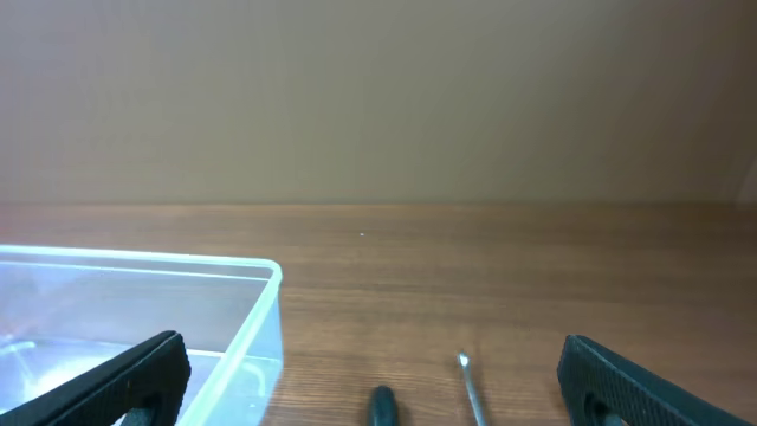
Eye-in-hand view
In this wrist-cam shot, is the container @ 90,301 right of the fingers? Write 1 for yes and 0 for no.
0
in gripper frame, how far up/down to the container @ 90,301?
down 14.6cm
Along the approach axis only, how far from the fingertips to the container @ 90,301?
about 20.6cm
